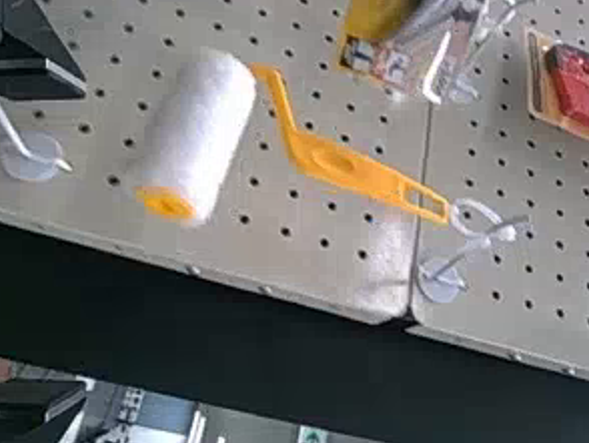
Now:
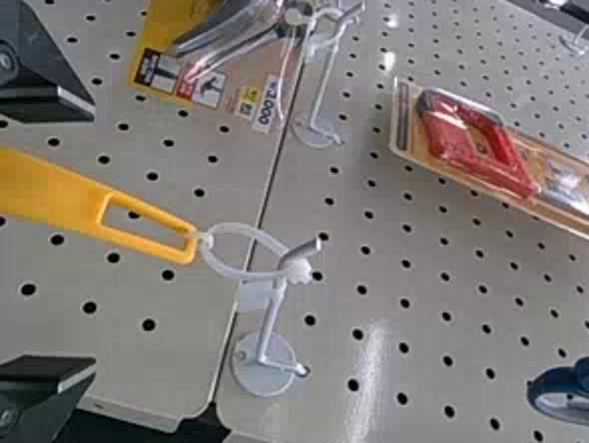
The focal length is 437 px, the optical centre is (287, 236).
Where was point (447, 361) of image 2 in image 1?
[559, 278]
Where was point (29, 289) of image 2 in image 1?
[285, 232]
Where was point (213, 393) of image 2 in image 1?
[409, 300]
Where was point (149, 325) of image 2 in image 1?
[362, 255]
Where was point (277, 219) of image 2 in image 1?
[435, 171]
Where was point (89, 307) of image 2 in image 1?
[324, 243]
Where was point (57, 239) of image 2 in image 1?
[293, 194]
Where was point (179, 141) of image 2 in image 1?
[357, 105]
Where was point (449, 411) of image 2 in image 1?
[560, 313]
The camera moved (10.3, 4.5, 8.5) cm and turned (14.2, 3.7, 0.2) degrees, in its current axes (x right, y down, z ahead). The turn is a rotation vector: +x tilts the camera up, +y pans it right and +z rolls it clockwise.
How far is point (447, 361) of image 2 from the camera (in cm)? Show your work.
In image 1: (559, 278)
Lens distortion: small
Corrected for the turn = (559, 278) rotated by (-14.2, -3.7, -0.2) degrees = (535, 388)
Parallax in x = 535 − 447 = 88 px
Pixels from centre = 535 − 287 = 248 px
Depth = (focal length × move right − pixels from centre × move ahead) ÷ parallax = (437 × 10.3 − 248 × 8.5) ÷ 88 = (4501.1 − 2108) ÷ 88 = 2393.1 ÷ 88 = 27.2 cm
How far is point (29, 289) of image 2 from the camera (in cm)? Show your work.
In image 1: (285, 232)
Lens distortion: small
Corrected for the turn = (285, 232) rotated by (-14.2, -3.7, -0.2) degrees = (256, 343)
Parallax in x = 256 − 29 = 227 px
Pixels from centre = 256 − 287 = -31 px
Depth = (focal length × move right − pixels from centre × move ahead) ÷ parallax = (437 × 10.3 − (-31) × 8.5) ÷ 227 = (4501.1 − (-263.5)) ÷ 227 = 4764.6 ÷ 227 = 21.0 cm
